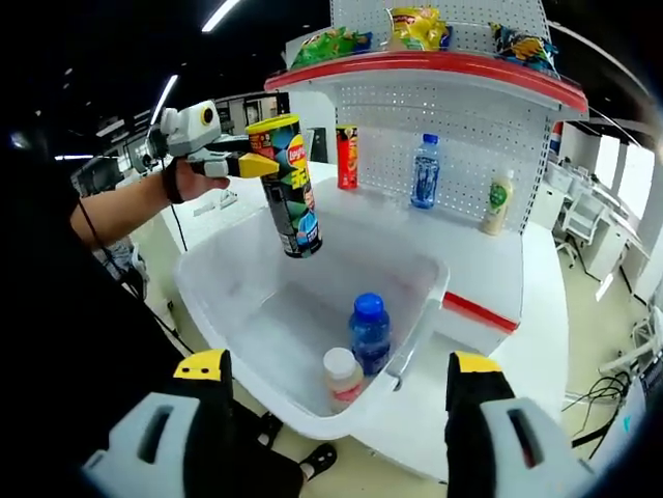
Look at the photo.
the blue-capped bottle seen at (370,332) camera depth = 28.3 cm.
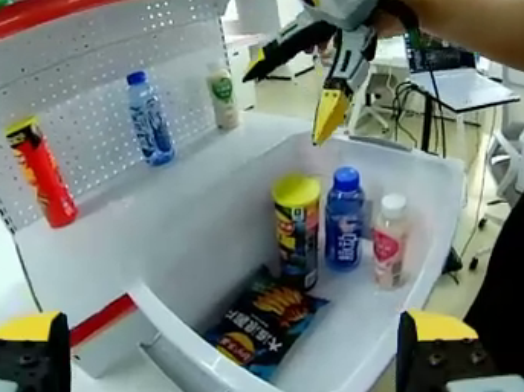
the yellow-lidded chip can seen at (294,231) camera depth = 45.5 cm.
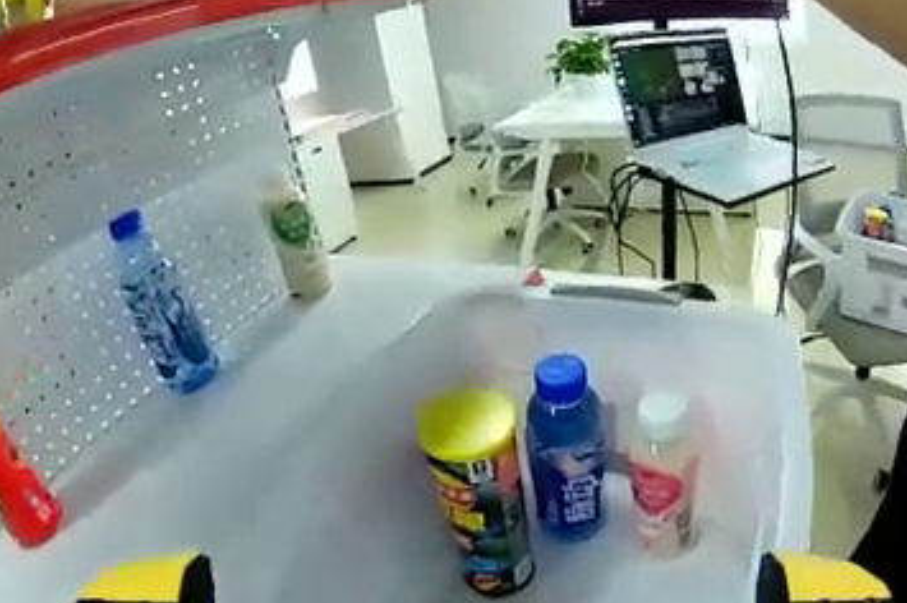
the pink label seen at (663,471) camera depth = 38.9 cm.
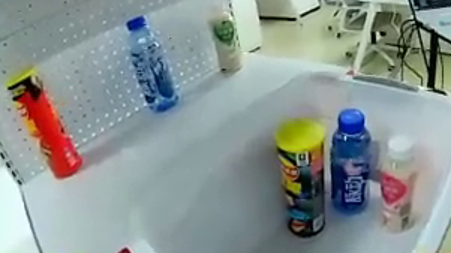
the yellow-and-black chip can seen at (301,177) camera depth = 43.7 cm.
